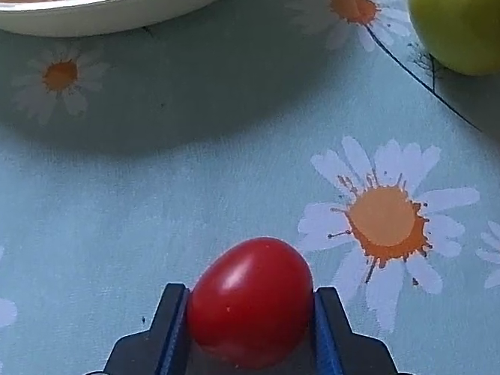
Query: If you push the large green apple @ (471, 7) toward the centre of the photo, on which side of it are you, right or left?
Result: right
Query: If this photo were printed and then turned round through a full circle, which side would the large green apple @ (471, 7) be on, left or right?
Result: right
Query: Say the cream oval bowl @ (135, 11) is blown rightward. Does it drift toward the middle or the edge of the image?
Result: the middle
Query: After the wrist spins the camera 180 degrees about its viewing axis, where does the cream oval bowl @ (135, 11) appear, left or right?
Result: right
